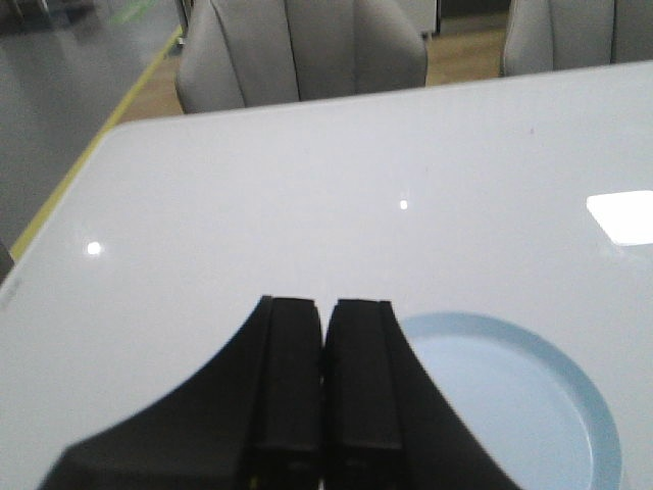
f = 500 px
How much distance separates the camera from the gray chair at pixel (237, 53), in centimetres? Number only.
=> 98.9
